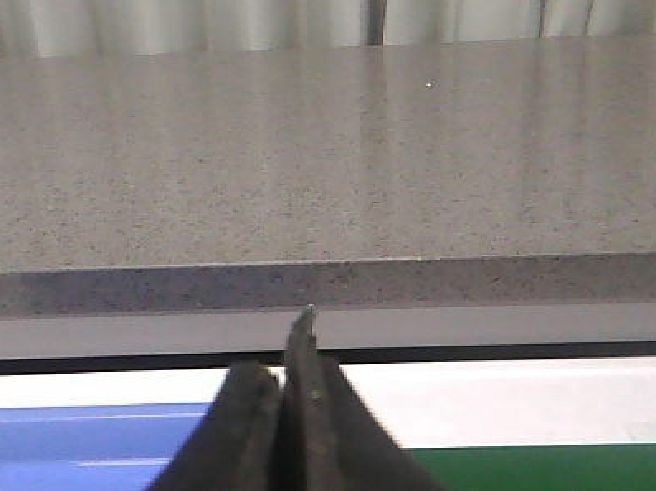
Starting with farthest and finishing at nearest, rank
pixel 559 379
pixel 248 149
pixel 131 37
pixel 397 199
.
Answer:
pixel 131 37 > pixel 248 149 > pixel 397 199 > pixel 559 379

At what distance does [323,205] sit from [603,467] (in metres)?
0.307

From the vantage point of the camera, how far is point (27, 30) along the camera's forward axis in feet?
3.642

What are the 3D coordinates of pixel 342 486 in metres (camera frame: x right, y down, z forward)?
(0.001, 0.023, 0.079)

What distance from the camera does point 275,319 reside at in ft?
2.008

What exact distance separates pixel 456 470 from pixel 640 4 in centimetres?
94.1

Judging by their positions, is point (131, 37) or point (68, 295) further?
point (131, 37)

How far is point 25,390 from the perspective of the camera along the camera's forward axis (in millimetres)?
603

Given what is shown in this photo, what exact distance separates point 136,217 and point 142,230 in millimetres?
26

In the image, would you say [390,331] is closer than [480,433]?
No

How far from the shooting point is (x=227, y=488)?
0.254 feet

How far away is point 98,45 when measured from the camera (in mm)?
1143

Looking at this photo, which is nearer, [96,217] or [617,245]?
[617,245]

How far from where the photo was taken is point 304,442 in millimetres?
90

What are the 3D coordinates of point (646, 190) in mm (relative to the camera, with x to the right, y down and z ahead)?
(259, -45, 683)

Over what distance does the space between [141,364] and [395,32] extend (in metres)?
0.690

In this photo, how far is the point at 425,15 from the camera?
3.779 ft

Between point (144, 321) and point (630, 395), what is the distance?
14.06 inches

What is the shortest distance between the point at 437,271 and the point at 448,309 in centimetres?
3.9

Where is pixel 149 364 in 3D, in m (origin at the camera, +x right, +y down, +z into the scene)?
(-0.139, 0.093, 0.632)

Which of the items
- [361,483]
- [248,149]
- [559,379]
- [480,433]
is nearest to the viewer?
[361,483]

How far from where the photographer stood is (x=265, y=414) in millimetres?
95

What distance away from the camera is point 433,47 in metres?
1.116
